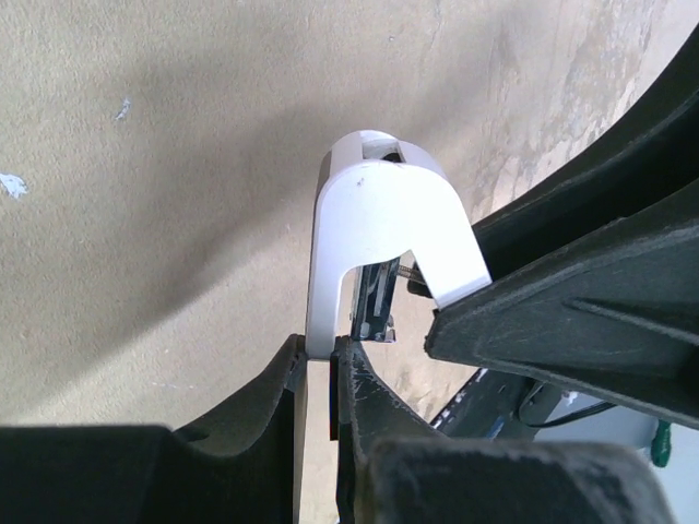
[request] In terms of distance to the camera, which is greater: point column 487, row 42 or point column 457, row 210?
[reply] point column 487, row 42
[request] Along the viewing direction, how far away is point column 31, row 133 (mm)?
[reply] about 126 millimeters
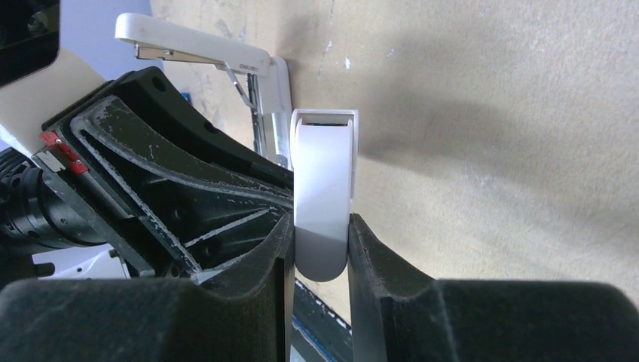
[request] In terms of distance to the camera, which is greater: point column 274, row 347 or point column 497, row 38?
[reply] point column 497, row 38
[request] Along the viewing direction, how far away is point column 87, row 265 (mm)?
[reply] about 412 millimeters
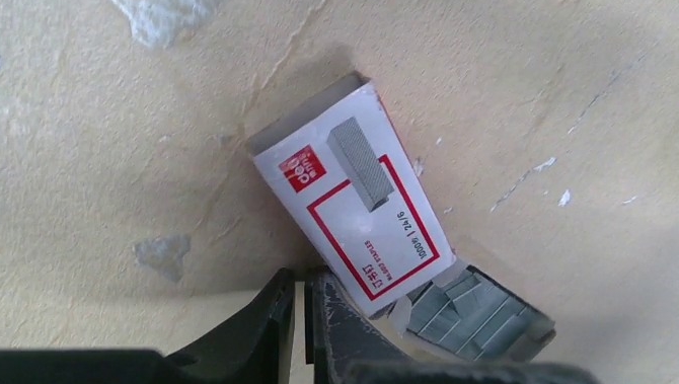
[request] In terms of distance to the camera, which is greater: point column 578, row 134 or point column 418, row 123?
[reply] point column 578, row 134
[request] Along the viewing direction, how far away is point column 518, row 329 (mm)?
[reply] about 194 millimeters
